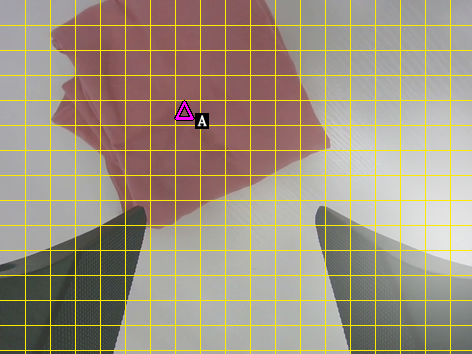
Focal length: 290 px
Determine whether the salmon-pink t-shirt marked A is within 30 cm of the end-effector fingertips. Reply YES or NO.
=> YES
